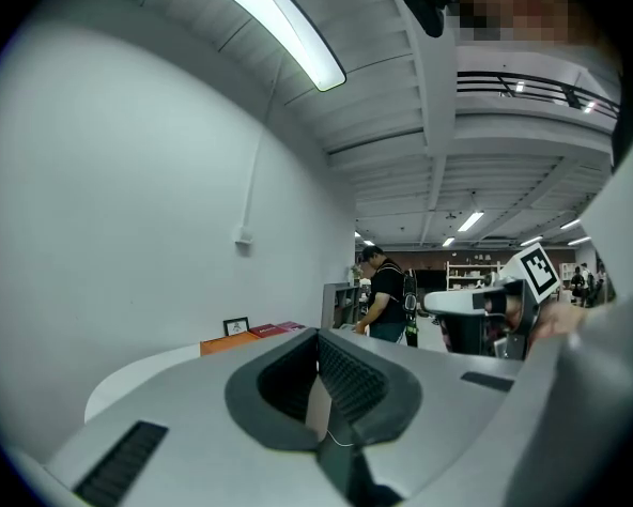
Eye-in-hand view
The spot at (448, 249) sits 14.2 ft from the camera.
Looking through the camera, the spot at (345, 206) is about 7.3 ft away.
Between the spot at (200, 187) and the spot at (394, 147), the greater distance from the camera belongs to the spot at (394, 147).
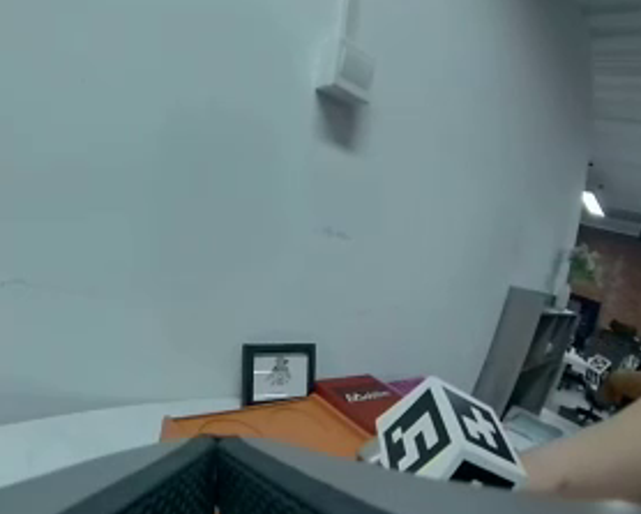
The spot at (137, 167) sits 1.3 ft from the camera.
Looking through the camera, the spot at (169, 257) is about 1.5 ft away.
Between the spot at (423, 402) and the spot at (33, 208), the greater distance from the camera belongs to the spot at (33, 208).
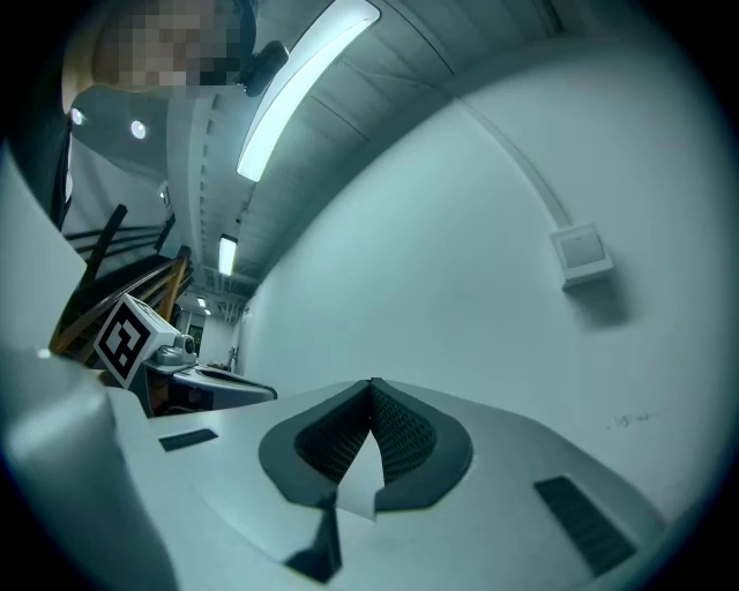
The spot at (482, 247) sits 1.1 ft from the camera.
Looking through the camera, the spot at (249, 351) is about 6.0 ft away.
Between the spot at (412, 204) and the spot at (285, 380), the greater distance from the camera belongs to the spot at (285, 380).
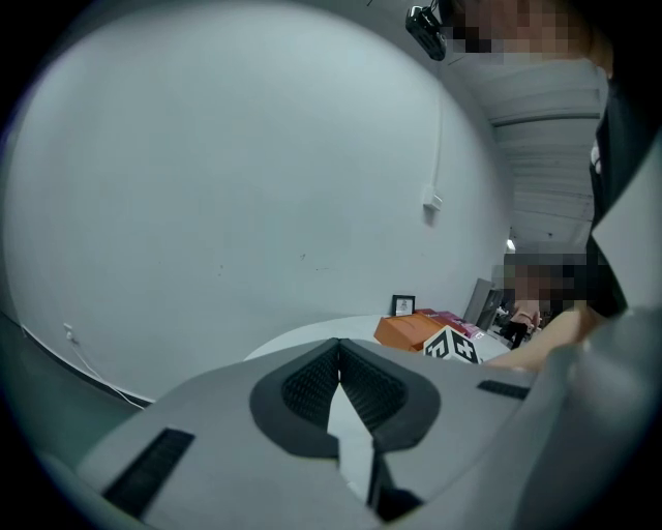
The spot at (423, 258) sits 2.3 ft from the camera.
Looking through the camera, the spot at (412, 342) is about 1.3 ft away.
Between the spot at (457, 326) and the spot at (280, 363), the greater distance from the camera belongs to the spot at (457, 326).
